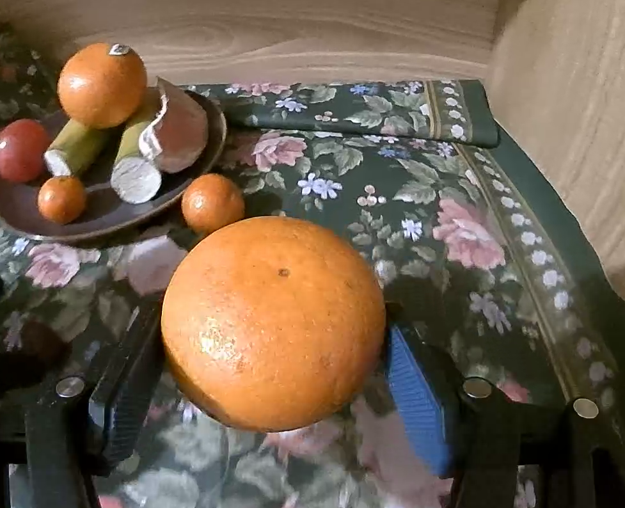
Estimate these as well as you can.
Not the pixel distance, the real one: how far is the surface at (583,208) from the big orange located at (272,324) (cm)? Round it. Approx. 21 centimeters.
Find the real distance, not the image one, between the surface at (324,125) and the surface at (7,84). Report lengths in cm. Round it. Approx. 32 centimeters.
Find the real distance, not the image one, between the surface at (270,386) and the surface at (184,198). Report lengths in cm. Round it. Approx. 16 centimeters.
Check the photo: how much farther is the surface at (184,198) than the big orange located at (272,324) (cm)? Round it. Approx. 13 centimeters.
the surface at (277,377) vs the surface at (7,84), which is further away The surface at (7,84).
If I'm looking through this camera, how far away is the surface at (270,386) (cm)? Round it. Approx. 9 centimeters.
